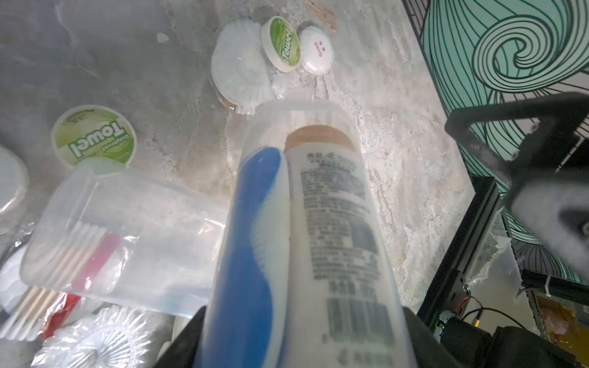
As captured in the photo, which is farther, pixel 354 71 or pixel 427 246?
pixel 427 246

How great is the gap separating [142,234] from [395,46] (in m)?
0.370

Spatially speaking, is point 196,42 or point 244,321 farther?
point 196,42

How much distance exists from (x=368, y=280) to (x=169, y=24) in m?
0.226

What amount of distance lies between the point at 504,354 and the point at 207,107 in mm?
441

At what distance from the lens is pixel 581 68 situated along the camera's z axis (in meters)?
0.323

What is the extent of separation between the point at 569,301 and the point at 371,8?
0.736 m

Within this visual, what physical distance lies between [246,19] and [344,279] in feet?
0.781

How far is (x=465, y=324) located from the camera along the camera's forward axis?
37.8cm

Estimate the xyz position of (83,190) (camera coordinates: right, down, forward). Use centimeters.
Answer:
(-14.5, 0.4, 17.4)

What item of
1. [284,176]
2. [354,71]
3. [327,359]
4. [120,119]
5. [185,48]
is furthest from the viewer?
[354,71]

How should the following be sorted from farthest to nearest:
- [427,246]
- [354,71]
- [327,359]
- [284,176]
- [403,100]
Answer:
[427,246] > [403,100] > [354,71] > [284,176] > [327,359]

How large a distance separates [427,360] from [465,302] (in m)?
0.484

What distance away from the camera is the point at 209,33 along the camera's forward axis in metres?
0.213

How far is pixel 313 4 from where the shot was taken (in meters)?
0.267

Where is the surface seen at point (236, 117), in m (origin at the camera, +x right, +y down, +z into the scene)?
(-0.053, -0.057, 0.227)

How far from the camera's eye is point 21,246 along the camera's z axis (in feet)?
0.527

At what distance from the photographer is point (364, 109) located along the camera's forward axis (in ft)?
1.026

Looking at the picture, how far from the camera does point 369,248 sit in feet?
0.281

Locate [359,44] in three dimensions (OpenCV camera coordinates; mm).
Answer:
(82, -165, 305)

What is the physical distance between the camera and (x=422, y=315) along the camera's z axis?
39.2 cm

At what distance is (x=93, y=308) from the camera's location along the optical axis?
0.588 feet

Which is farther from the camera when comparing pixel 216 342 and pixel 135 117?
pixel 135 117
